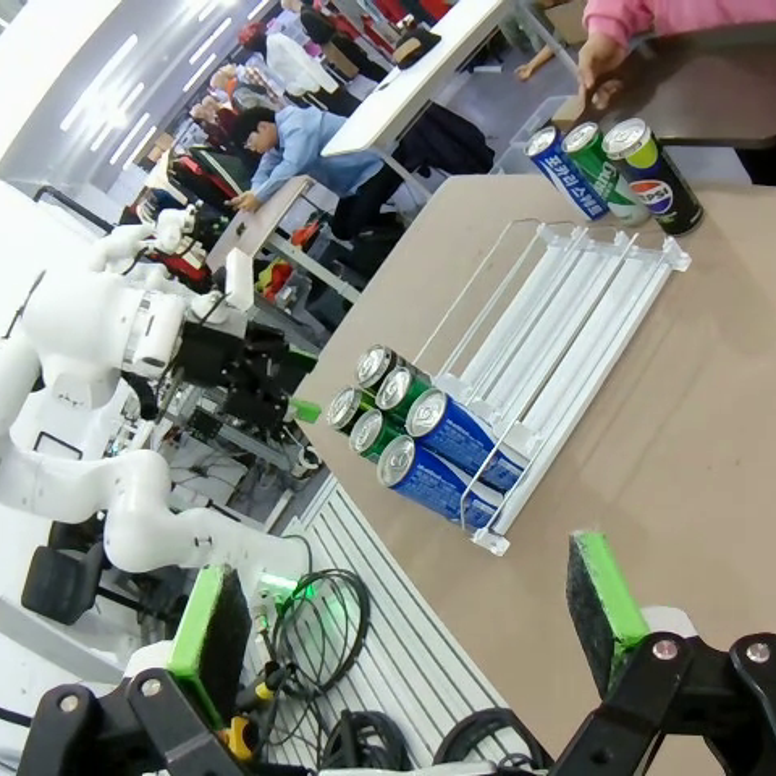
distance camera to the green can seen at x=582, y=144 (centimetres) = 63
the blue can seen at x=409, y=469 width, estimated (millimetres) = 48
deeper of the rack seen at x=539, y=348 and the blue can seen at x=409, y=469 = rack
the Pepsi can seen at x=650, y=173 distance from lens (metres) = 0.56
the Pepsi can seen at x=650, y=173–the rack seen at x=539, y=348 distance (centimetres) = 24
